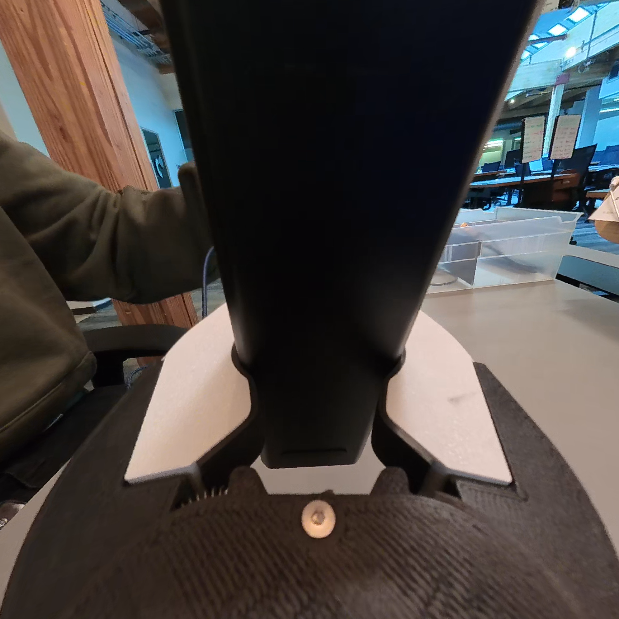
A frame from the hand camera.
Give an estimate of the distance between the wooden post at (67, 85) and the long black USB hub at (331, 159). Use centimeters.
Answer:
~102.6 centimeters.
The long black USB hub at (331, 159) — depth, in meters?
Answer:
~0.050 meters.
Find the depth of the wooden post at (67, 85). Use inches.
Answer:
~28.7 inches.
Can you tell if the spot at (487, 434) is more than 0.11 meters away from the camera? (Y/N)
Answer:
N.
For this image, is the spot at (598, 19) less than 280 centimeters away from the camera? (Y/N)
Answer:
N.
